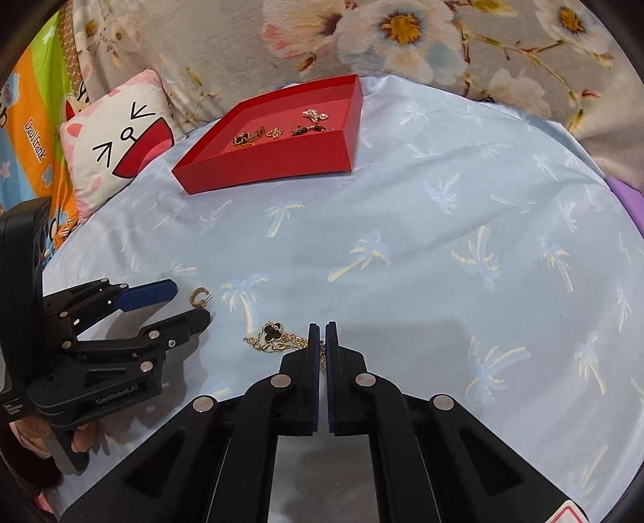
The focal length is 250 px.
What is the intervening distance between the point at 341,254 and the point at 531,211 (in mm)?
188

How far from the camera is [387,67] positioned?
1.043 feet

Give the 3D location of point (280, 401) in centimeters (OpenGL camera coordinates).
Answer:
(-1.4, -4.2, -7.2)

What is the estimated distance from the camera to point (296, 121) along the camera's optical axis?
1.183 feet

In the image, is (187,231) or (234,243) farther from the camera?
(187,231)

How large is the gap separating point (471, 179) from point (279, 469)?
0.937ft

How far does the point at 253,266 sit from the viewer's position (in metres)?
0.20

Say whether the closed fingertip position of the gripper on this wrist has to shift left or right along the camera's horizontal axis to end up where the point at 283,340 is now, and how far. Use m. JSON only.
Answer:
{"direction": "left", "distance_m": 0.026}

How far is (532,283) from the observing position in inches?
5.38

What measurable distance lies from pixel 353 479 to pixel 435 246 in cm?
16.1

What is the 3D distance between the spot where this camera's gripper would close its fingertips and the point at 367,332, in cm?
2.9

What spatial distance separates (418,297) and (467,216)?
0.325 feet

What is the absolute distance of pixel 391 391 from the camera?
71mm

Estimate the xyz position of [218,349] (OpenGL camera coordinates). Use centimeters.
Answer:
(-7.1, -5.3, -15.3)

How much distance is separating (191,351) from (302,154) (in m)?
0.21

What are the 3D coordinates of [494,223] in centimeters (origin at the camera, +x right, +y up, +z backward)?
(14.1, 3.9, -16.9)

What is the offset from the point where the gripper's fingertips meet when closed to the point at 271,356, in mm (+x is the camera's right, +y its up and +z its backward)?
(-33, -16, -15)

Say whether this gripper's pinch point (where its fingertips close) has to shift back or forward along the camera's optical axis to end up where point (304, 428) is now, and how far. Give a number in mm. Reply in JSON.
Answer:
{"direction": "back", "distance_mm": 64}

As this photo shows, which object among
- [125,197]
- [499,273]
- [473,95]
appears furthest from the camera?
[125,197]

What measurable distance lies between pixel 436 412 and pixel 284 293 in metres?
0.13

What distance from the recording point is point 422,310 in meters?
0.14

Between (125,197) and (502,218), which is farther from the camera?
(125,197)

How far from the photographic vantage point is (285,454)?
0.10 meters

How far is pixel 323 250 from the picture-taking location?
0.19 meters

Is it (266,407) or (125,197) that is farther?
(125,197)

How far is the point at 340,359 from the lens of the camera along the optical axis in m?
0.09

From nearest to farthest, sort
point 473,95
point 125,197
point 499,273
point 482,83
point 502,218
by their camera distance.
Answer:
point 499,273 → point 502,218 → point 482,83 → point 473,95 → point 125,197
